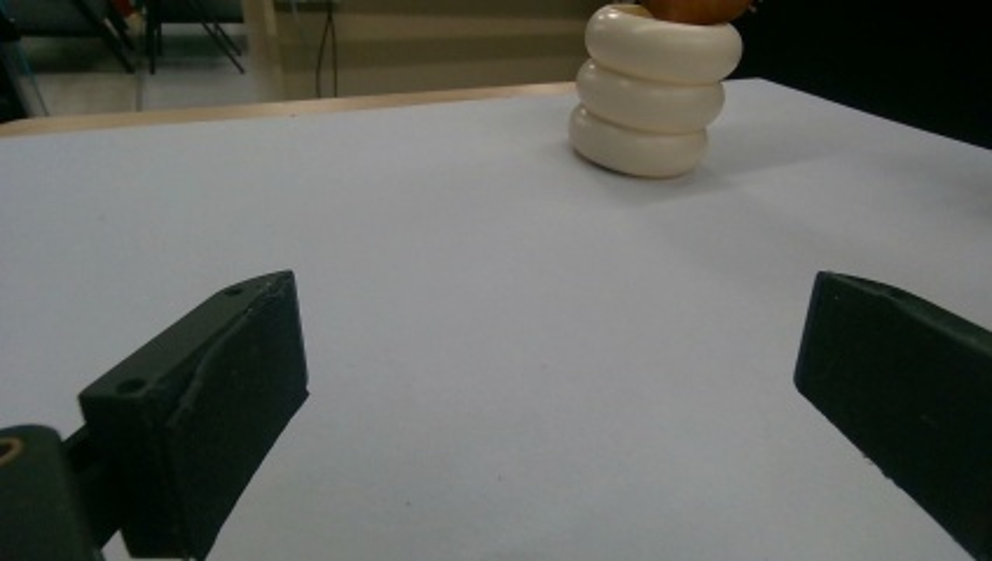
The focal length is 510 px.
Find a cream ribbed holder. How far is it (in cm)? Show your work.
Location: (649, 82)
Edge pixels: (576, 78), (720, 108)
Size in the image = √((720 - 576)² + (108 - 78)²) = 147 px
Real size ≈ 10.0 cm
Distance from the camera = focal length × real size / size in the image = 510 × 10.0 / 147 = 34.7 cm
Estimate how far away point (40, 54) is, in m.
2.765
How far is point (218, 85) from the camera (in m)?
2.579
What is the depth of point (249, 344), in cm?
7.4
